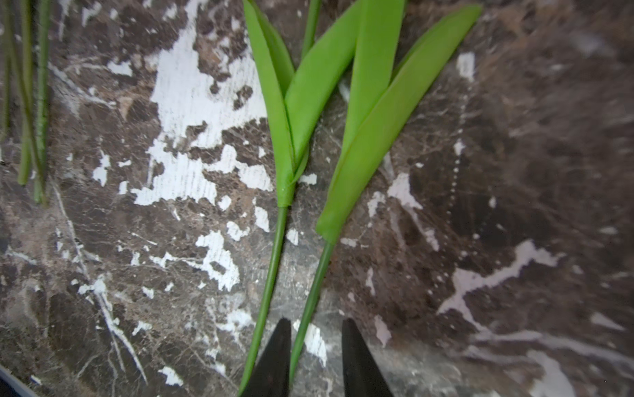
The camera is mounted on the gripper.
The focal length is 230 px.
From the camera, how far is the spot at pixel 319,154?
About 4.8 inches.
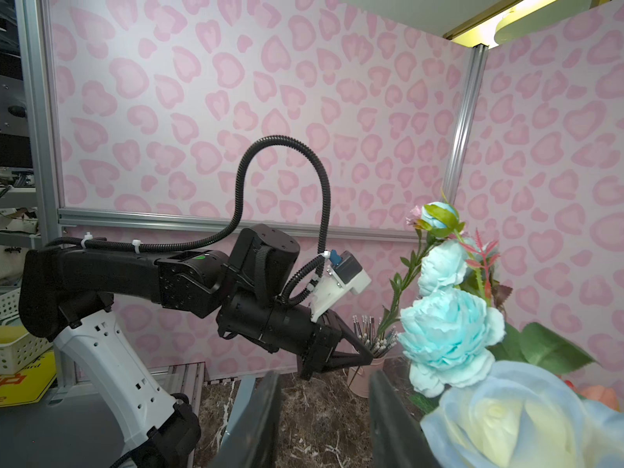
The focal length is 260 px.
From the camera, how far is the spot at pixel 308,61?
About 26.1 inches.
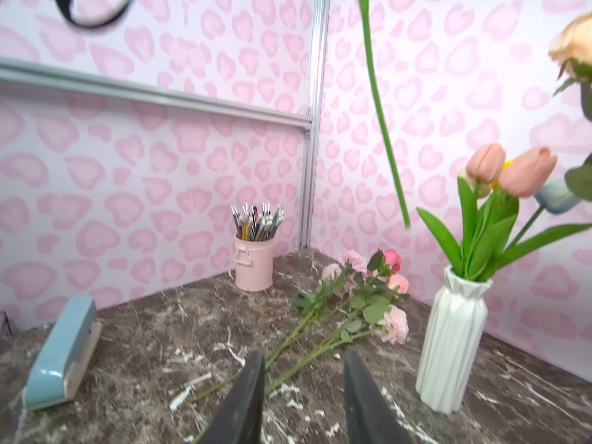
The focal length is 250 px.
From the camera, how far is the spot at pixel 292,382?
About 14.4 inches.
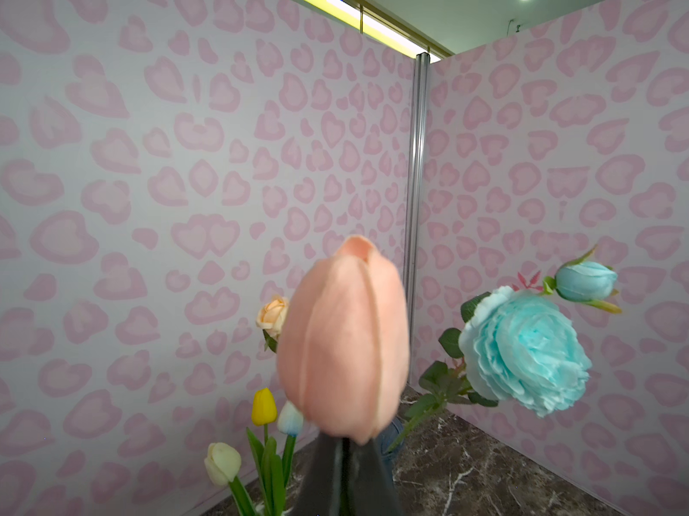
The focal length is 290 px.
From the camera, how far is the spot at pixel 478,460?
About 26.6 inches.
